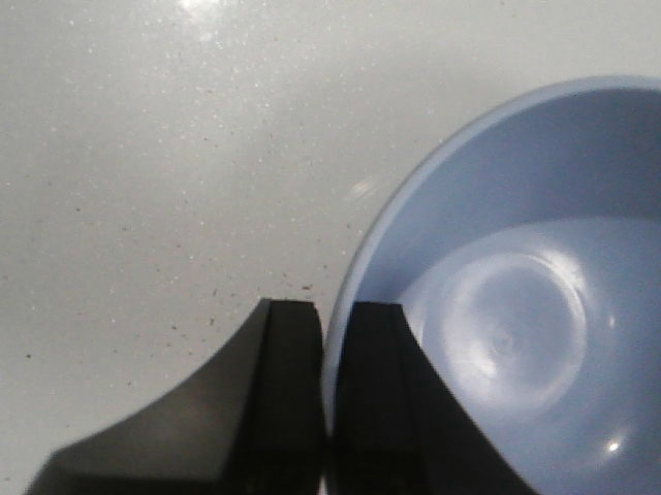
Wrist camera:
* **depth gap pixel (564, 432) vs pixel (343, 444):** 8.4 cm
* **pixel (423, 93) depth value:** 16.6 cm
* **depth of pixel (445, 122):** 16.6 cm
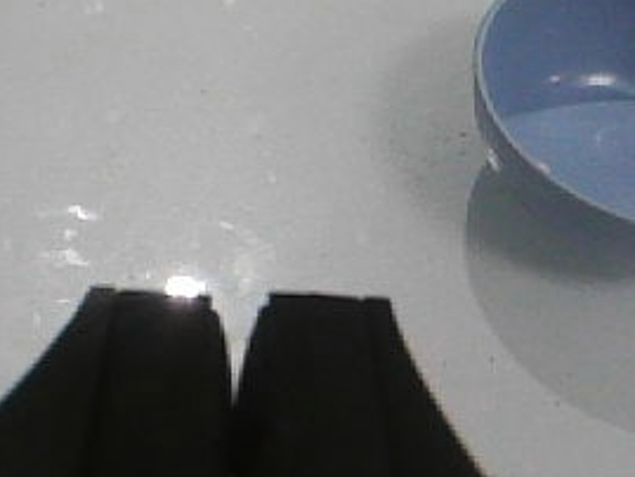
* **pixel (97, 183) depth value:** 44.9 cm
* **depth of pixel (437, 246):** 44.8 cm
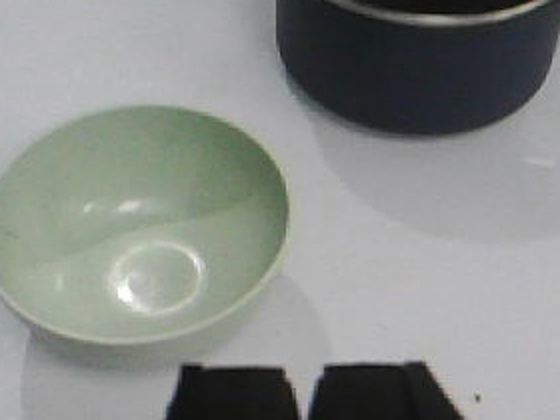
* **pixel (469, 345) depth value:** 45.1 cm
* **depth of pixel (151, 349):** 40.5 cm
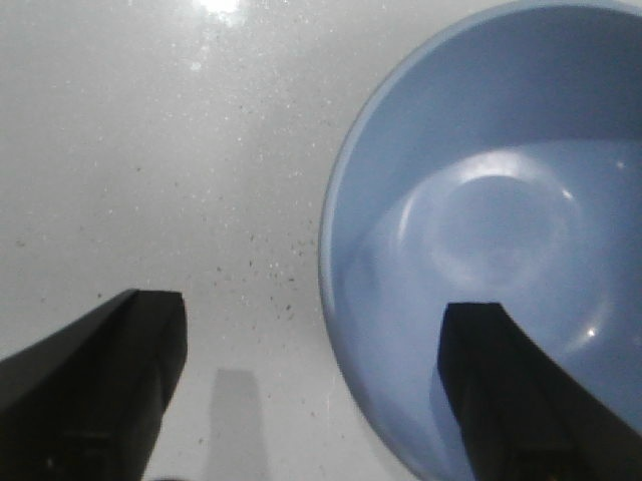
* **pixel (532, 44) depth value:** 14.7 cm
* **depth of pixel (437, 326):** 18.0 cm
